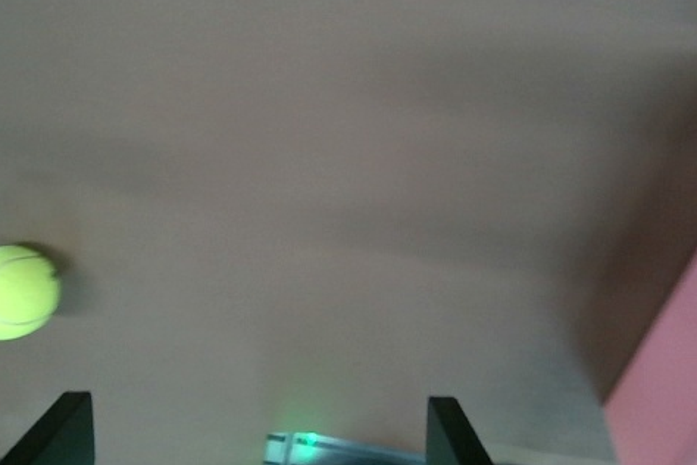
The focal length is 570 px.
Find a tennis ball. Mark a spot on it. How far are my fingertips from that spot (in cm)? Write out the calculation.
Where the fingertips would meet: pixel (264, 408), depth: about 16.4 cm
Tennis ball: pixel (6, 290), depth: about 36.9 cm
Forward = object depth - fingertip depth = 36.9 - 16.4 = 20.5 cm
Right of the fingertips: about -18.2 cm
Down from the fingertips: about -0.1 cm
Distance = sqrt(forward^2 + right^2 + down^2) = sqrt(20.5^2 + (-18.2)^2 + (-0.1)^2) = 27.4 cm
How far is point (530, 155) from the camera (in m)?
0.34
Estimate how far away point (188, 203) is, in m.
0.38
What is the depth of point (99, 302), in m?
0.43
